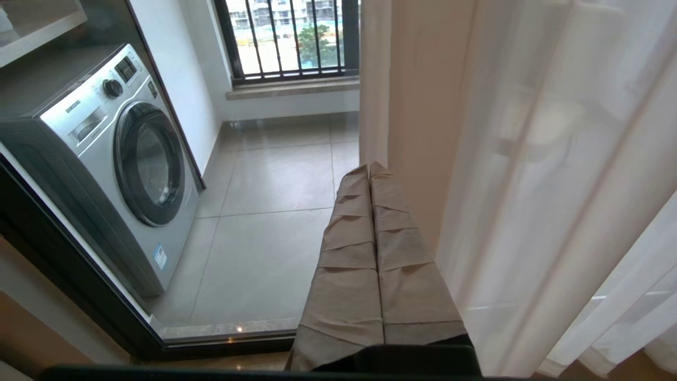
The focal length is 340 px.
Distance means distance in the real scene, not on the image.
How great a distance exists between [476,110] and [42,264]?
97.2 cm

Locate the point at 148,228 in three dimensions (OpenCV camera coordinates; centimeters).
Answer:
(-66.7, 11.7, 117.8)

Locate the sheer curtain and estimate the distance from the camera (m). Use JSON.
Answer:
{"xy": [529, 185], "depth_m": 0.492}

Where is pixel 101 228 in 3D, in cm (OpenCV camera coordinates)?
(-72.3, 10.2, 102.4)

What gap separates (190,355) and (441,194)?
1071 millimetres

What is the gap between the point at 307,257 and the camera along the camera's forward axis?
1.390 metres

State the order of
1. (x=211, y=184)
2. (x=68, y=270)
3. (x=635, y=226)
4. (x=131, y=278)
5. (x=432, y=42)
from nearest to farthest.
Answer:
(x=432, y=42) < (x=635, y=226) < (x=68, y=270) < (x=131, y=278) < (x=211, y=184)

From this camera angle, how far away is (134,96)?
1133 mm

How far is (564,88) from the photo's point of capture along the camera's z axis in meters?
0.401

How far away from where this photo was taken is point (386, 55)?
330mm

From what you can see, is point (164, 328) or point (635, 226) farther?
point (164, 328)

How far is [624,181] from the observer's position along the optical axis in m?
0.471

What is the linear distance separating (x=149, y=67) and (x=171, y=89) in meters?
0.156

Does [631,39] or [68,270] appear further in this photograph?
[68,270]

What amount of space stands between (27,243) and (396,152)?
838 mm

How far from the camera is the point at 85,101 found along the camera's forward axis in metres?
0.939

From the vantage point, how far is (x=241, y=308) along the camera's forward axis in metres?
1.256

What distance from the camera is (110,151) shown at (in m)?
1.011
